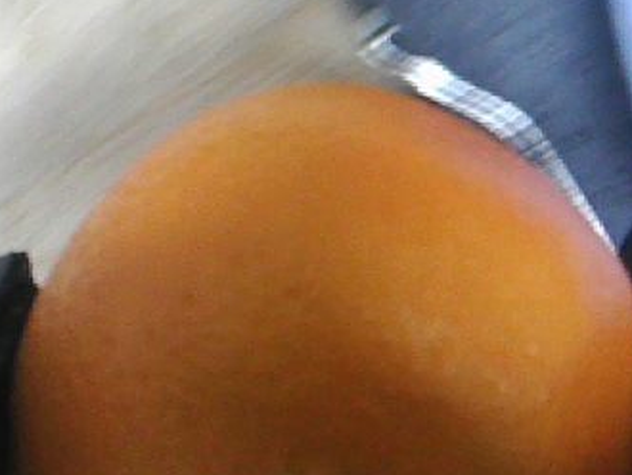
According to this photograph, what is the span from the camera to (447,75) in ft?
0.60

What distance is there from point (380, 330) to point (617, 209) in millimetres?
116

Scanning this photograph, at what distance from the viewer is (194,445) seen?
3.41 inches

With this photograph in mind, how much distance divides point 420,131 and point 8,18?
0.10 m

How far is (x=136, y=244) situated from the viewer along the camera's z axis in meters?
0.10

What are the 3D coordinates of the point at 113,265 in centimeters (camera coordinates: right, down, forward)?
(-2.0, 0.3, 9.5)

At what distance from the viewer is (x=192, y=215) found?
0.09m

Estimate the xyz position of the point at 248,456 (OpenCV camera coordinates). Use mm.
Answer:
(-6, 19, 86)

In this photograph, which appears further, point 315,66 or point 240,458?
point 315,66

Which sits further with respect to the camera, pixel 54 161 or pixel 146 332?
pixel 54 161

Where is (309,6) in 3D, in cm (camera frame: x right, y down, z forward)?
(-0.1, -4.2, 17.0)

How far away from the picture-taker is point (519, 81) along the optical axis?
18.5 cm

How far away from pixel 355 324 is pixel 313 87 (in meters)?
0.04

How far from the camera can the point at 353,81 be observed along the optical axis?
170 mm

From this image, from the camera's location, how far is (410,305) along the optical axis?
0.09 m

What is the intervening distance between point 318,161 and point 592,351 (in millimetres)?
33

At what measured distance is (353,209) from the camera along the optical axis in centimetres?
9.1

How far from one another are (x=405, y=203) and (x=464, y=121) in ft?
0.08

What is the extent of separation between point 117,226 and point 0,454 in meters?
0.03

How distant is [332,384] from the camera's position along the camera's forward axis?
8.6 centimetres

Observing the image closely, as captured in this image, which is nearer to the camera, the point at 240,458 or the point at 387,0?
the point at 240,458
